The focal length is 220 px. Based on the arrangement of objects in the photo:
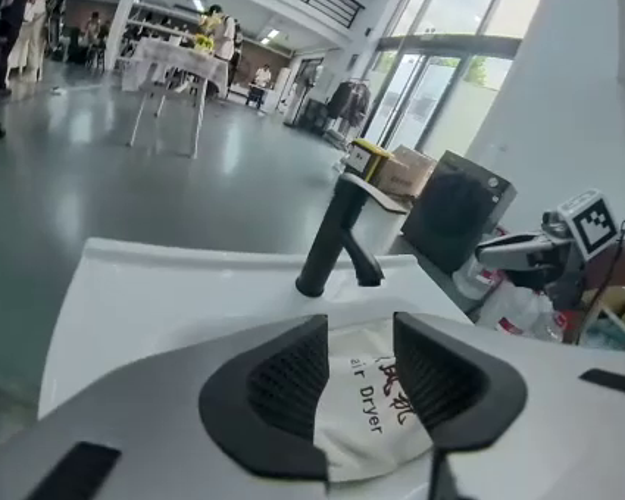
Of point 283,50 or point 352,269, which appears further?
point 283,50

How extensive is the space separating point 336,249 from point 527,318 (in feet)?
4.541

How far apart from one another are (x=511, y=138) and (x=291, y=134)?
11.081 feet

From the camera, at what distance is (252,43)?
16.037 feet

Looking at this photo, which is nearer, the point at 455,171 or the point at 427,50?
the point at 455,171

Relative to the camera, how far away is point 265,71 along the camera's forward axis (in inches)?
213.23

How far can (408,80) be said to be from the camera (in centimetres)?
282.6

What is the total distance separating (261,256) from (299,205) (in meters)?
1.332

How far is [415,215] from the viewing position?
67.06 inches

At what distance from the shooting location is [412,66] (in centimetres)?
273.2

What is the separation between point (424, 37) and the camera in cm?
235.8

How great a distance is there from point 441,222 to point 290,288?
5.210 feet

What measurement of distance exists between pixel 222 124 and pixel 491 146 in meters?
3.269

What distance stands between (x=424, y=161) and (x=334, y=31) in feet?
13.801

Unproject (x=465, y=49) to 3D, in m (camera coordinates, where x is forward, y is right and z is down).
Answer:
(1.829, 2.053, -2.793)

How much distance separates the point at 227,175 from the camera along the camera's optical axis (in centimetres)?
156.6

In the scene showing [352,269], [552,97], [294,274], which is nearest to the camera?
[294,274]

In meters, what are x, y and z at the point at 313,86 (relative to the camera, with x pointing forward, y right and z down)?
(4.399, -0.110, -3.836)

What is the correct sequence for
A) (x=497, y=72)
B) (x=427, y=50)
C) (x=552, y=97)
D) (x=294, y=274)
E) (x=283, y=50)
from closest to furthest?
1. (x=294, y=274)
2. (x=552, y=97)
3. (x=497, y=72)
4. (x=427, y=50)
5. (x=283, y=50)

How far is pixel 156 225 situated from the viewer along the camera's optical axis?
0.957 meters

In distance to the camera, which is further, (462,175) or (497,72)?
(497,72)

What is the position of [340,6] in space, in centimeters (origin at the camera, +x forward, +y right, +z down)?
(329.2, 34.5, -561.4)

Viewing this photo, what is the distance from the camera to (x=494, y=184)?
1.139 meters
